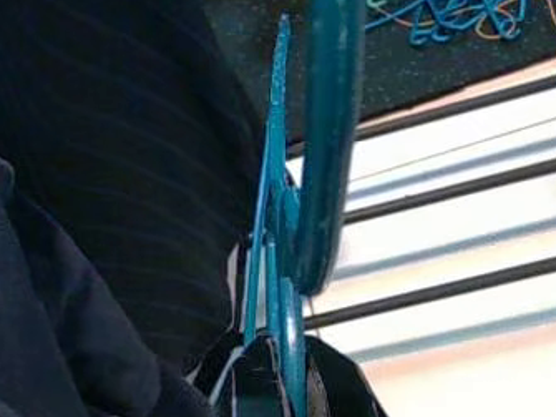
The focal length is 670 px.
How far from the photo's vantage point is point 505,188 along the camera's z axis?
0.898 metres

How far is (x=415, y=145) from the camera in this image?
37.80 inches

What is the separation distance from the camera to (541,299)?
813mm

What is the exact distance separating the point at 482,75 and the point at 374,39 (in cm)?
18.1

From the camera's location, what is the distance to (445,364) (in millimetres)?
794

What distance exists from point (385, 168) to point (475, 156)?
11.7 cm

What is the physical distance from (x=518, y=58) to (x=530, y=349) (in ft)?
1.391

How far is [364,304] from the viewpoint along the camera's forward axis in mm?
741

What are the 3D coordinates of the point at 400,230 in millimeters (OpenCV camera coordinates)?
(161, 30, 903)

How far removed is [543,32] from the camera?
0.998 metres

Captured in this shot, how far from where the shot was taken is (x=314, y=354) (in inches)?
3.45

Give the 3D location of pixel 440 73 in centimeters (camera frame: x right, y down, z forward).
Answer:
(23.2, -19.1, 100.8)

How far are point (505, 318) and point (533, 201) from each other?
16.2cm

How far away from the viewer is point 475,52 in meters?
1.011

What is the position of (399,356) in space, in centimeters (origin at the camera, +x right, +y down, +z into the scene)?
(14.5, 17.9, 80.9)

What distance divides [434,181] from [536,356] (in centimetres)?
26.4

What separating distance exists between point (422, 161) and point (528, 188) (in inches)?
5.49

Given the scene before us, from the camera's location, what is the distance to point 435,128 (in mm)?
968
